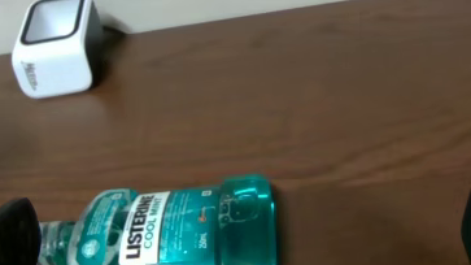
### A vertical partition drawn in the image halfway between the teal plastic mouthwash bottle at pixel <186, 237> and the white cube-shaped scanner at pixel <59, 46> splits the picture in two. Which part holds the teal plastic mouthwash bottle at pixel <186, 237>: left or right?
right

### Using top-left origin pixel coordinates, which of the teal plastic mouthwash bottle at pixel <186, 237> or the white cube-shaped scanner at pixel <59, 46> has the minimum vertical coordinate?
the white cube-shaped scanner

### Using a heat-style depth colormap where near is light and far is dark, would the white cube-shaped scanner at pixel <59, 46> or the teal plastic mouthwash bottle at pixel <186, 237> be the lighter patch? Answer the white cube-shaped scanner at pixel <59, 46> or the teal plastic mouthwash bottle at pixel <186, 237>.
the teal plastic mouthwash bottle

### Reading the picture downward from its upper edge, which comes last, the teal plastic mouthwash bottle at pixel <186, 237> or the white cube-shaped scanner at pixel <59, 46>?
the teal plastic mouthwash bottle

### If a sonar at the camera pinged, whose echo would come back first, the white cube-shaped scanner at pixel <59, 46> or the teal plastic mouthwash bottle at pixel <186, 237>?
the teal plastic mouthwash bottle

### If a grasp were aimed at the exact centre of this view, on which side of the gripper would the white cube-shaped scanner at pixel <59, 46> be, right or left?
left

